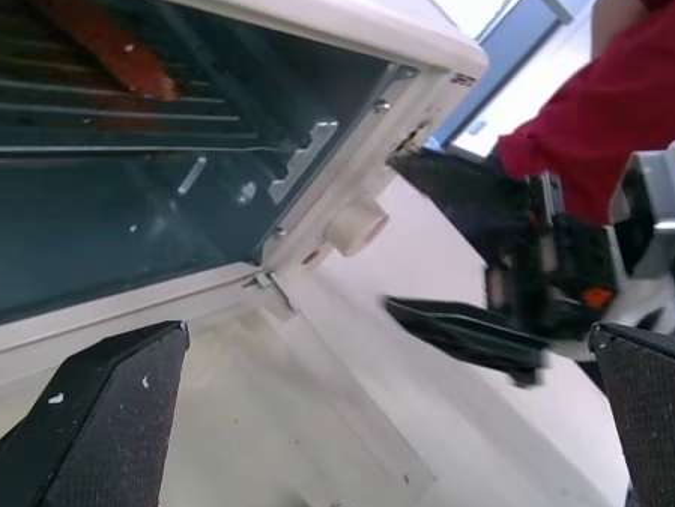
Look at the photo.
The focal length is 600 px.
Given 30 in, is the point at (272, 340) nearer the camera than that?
yes

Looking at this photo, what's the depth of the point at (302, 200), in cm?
about 32.2 cm

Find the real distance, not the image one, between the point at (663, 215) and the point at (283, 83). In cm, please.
about 18.9 cm

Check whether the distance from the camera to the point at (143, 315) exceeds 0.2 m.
yes

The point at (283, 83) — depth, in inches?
about 12.3 in

